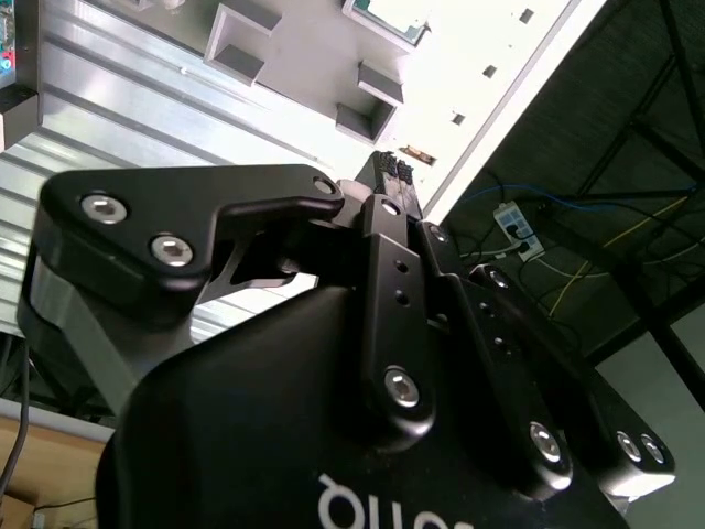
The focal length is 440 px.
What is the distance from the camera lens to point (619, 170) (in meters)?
1.19

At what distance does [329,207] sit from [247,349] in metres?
0.06

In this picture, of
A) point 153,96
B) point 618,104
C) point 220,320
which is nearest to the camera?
point 153,96

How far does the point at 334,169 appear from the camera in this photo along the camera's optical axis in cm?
36.7

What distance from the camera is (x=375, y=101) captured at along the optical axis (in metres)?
0.32

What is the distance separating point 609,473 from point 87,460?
115.9 cm

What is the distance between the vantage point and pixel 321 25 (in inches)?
11.47

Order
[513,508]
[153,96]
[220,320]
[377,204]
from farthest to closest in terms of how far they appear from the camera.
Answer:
1. [220,320]
2. [153,96]
3. [377,204]
4. [513,508]

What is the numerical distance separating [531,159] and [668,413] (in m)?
0.96

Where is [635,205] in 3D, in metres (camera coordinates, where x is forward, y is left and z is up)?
(1.262, -0.832, 0.168)

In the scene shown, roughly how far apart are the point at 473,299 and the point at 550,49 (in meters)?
0.27

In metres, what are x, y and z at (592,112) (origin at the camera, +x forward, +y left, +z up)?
(1.115, -0.624, 0.387)

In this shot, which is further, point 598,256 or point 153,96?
point 598,256

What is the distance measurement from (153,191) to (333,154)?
0.934ft

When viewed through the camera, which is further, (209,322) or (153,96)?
(209,322)

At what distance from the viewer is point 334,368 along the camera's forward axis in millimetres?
77

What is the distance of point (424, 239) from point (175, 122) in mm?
286

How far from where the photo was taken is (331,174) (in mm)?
370

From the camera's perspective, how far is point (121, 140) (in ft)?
1.16

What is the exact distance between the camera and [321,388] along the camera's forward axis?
72 millimetres

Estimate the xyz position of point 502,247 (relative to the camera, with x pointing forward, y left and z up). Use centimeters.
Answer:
(139.6, -48.8, 5.0)

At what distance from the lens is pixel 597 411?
9.6cm

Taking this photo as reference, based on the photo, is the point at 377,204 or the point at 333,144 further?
the point at 333,144
